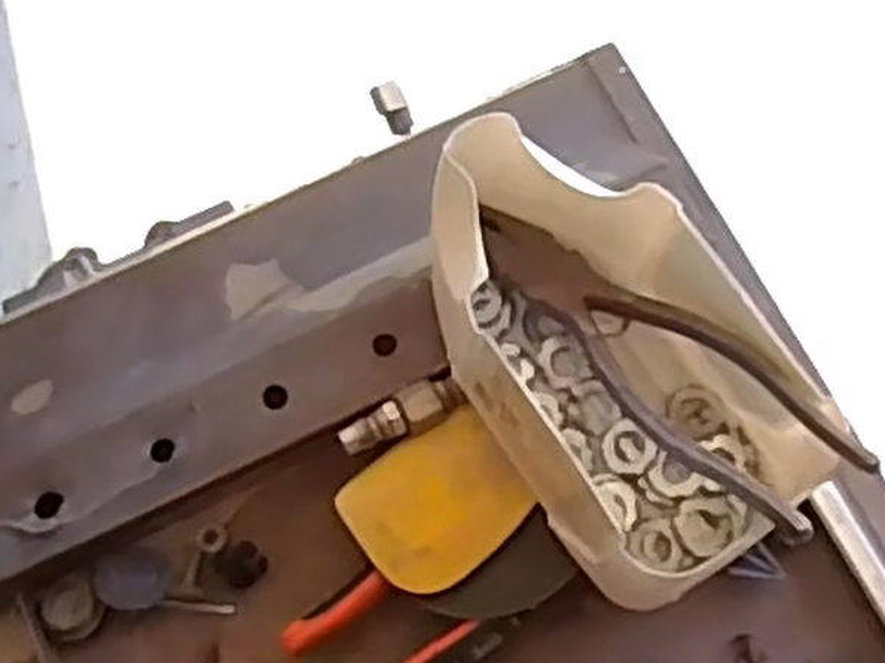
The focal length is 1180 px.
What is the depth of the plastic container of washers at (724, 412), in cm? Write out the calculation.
Edge pixels: (450, 131), (763, 540)
True span ≈ 19.4 cm
Apparent span = √((763 - 450)² + (540 - 131)²) = 515 px
Distance = focal length · true span / apparent span = 1180 · 19.4 / 515 = 44.5 cm
